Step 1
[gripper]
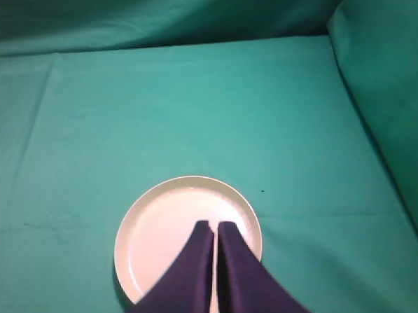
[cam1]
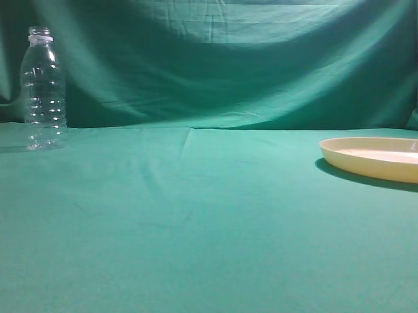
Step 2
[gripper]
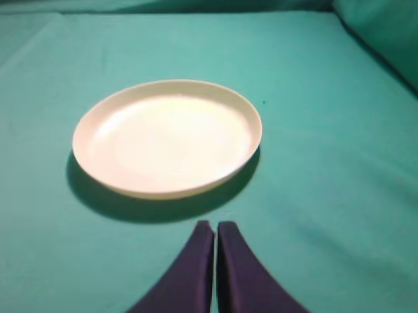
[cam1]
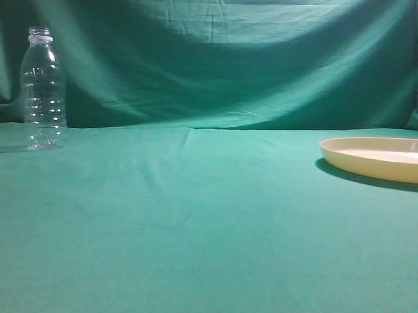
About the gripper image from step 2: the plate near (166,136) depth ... 34.6cm
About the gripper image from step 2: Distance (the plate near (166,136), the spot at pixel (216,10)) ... 35.2cm
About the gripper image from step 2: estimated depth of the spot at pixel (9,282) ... 24.5cm
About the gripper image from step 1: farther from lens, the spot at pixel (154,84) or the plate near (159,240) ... the spot at pixel (154,84)
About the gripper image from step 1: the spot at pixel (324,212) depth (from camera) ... 44.6cm
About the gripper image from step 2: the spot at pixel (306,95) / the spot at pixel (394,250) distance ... 20.7cm
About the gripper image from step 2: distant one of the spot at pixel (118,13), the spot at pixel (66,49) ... the spot at pixel (118,13)
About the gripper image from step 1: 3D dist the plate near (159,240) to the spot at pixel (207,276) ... 37.4cm
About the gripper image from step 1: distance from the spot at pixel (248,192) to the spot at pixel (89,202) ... 22.0cm
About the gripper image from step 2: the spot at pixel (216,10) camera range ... 59.9cm
